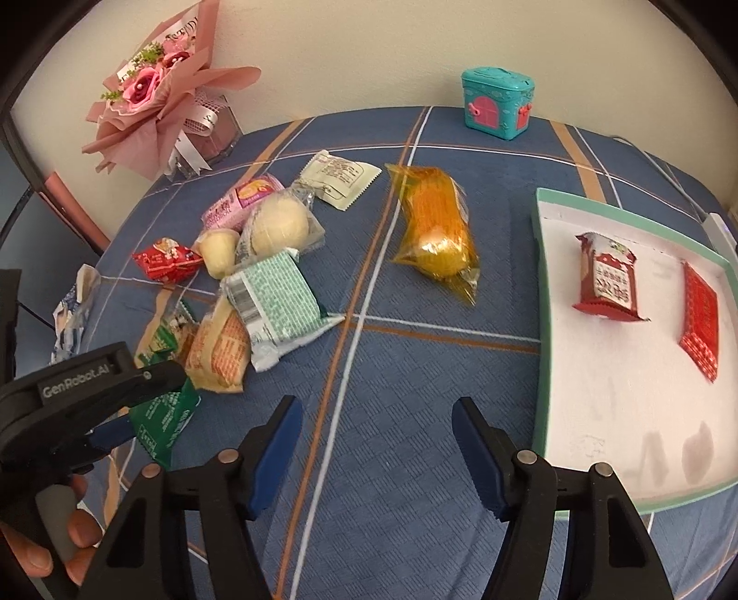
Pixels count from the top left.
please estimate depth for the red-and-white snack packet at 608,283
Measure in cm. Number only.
14.3
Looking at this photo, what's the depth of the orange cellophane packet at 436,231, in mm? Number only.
168
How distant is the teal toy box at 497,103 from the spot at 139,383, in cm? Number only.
41.8
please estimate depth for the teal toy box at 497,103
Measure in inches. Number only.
9.3
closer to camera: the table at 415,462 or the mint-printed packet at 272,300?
table
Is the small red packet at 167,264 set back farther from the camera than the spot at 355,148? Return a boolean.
false
